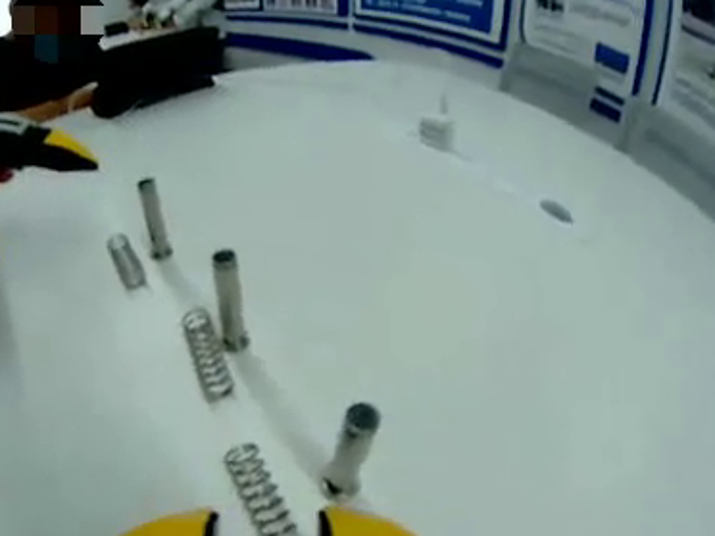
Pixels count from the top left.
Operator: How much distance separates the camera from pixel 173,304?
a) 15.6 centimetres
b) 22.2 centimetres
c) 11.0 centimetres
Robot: b
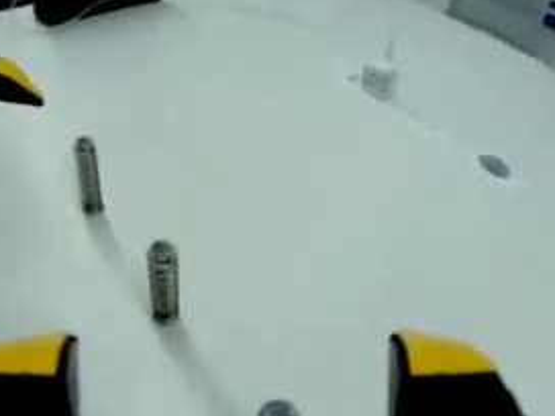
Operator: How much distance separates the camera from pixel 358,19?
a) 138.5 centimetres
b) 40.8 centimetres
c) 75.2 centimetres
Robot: c
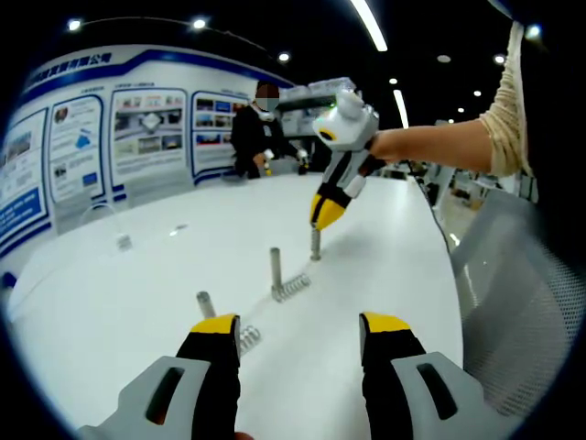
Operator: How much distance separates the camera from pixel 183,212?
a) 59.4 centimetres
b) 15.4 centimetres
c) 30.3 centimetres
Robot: a
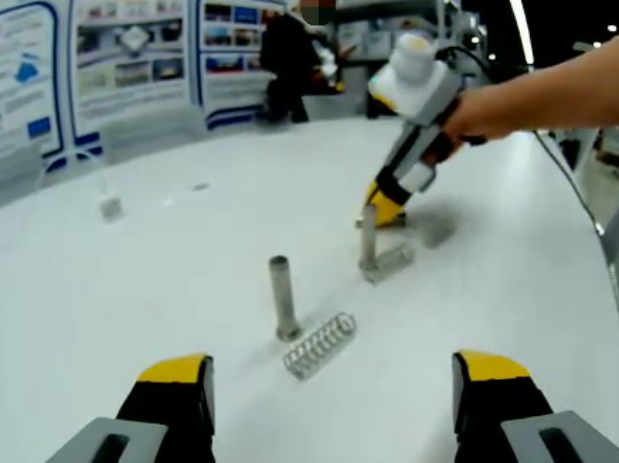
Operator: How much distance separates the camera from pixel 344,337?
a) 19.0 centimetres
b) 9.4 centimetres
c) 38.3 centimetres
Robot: a
